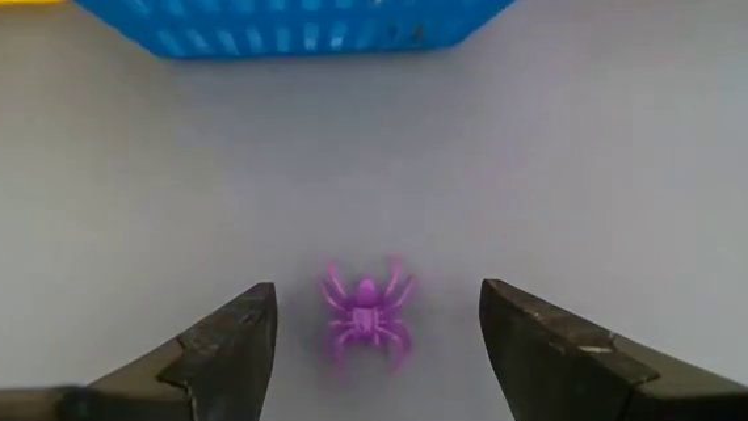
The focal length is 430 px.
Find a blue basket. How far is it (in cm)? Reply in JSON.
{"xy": [183, 28], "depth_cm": 9.9}
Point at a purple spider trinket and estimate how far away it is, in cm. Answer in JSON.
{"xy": [366, 323], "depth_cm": 11.0}
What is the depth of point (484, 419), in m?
0.112
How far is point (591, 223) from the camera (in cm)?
12.0
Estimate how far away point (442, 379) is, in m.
0.112
